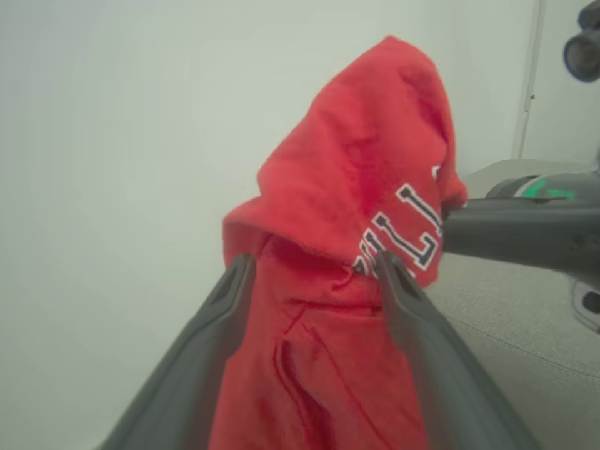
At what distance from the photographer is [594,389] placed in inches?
11.81

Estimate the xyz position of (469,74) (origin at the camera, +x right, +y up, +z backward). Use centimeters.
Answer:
(51.7, 46.3, -90.4)

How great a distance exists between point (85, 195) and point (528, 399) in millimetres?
682

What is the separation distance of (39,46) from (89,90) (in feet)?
0.240

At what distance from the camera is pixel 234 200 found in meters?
0.653

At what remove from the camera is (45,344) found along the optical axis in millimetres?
502

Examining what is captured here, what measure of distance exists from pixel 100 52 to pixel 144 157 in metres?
0.157

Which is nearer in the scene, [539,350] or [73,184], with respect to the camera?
[539,350]

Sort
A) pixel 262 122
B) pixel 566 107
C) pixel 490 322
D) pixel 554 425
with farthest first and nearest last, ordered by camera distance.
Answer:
pixel 566 107
pixel 262 122
pixel 490 322
pixel 554 425

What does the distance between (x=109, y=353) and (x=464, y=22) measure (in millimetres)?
1260

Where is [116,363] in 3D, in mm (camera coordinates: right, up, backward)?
(-349, -264, -584)

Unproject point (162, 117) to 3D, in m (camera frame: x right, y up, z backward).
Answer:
(-0.229, 0.180, -0.530)

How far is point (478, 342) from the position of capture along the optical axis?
1.299ft

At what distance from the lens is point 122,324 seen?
0.574 metres

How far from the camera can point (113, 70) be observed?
47.2cm

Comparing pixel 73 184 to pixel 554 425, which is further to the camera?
pixel 73 184

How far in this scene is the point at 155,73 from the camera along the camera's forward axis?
0.507 metres

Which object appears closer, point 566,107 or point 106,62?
point 106,62

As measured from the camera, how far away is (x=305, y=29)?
0.640 metres

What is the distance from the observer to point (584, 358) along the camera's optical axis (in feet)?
1.054

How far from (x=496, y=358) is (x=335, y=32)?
2.312 feet

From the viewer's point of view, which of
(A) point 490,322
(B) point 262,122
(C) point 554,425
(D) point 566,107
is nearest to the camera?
(C) point 554,425

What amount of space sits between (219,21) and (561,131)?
1.069m
